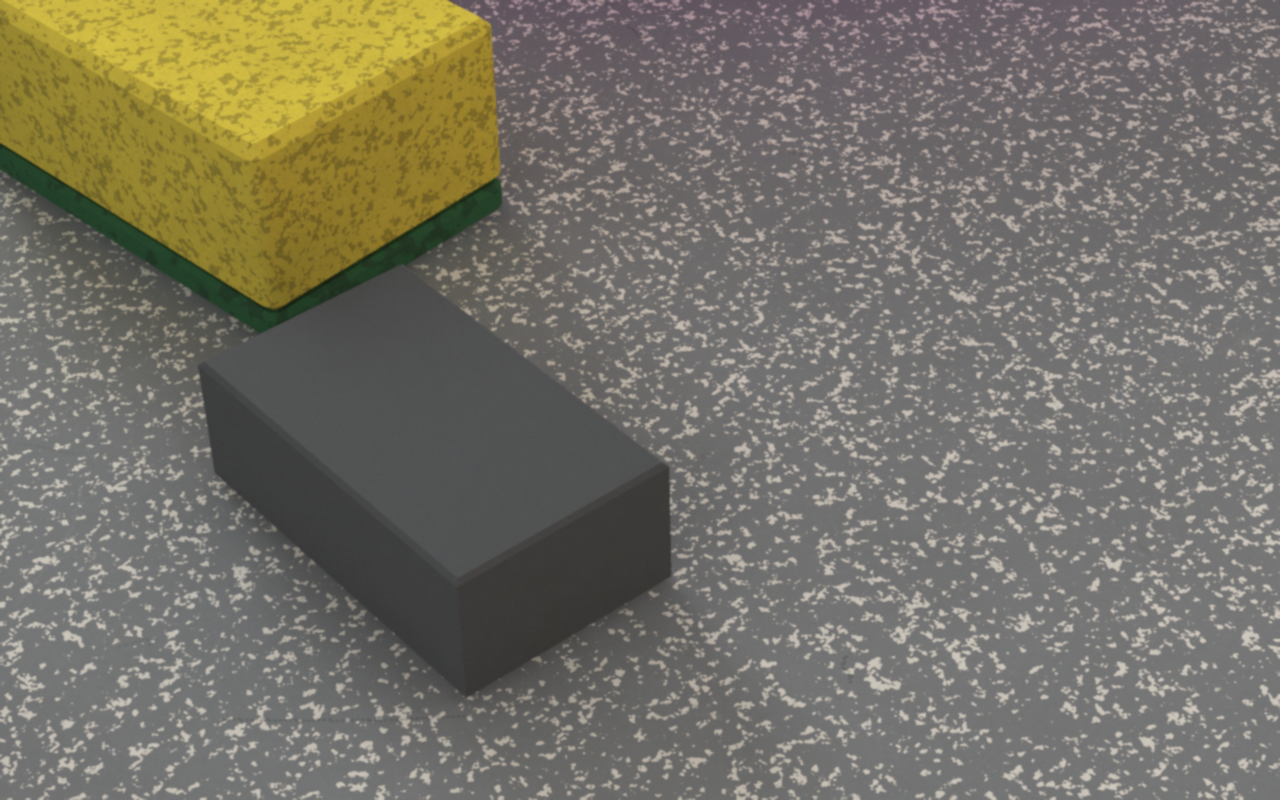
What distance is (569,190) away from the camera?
1.693ft

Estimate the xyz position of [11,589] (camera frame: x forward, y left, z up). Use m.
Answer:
(0.436, 0.098, -0.029)

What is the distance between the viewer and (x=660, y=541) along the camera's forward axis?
42.8 centimetres

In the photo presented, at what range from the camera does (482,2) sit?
1.861 feet

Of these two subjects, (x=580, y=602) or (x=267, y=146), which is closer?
(x=580, y=602)

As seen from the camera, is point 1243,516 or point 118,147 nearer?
point 1243,516

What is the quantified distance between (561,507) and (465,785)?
0.043m

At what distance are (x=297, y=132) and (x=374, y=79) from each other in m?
0.018

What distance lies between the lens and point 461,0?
1.864ft

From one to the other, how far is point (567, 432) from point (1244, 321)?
0.129 metres

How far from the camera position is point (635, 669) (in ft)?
1.378

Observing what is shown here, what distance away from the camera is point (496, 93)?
0.542m

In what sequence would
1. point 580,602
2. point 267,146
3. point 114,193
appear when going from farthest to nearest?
1. point 114,193
2. point 267,146
3. point 580,602

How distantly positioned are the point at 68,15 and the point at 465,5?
10.1 centimetres

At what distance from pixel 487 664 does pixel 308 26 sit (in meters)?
0.131

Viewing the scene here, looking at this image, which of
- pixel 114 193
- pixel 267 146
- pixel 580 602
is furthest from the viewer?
pixel 114 193

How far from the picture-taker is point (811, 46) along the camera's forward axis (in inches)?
21.74

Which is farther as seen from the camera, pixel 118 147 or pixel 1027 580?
pixel 118 147

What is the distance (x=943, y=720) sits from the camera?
411 mm

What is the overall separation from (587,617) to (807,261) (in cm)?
10.0

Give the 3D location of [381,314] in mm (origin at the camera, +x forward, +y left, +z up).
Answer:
(449, 41, 14)

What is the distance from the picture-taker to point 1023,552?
43.8cm

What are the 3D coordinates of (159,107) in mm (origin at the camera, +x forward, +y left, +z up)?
(470, 81, 49)
